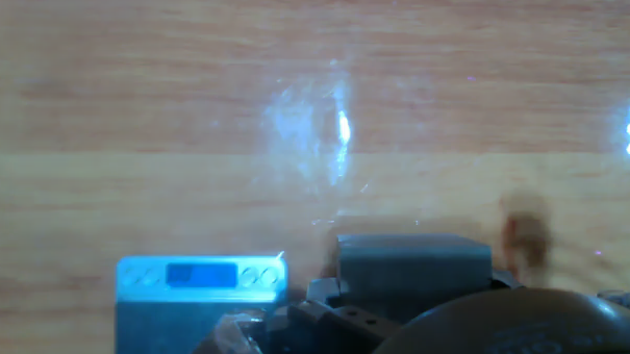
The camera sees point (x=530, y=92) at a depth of 10 inches.
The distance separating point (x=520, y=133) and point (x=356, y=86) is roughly 3 inches.
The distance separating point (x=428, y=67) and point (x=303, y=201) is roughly 4 inches.
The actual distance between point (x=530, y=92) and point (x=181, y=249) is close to 8 inches.
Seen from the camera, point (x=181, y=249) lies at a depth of 9 inches.
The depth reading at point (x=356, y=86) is 9 inches.
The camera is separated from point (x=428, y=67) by 10 inches.
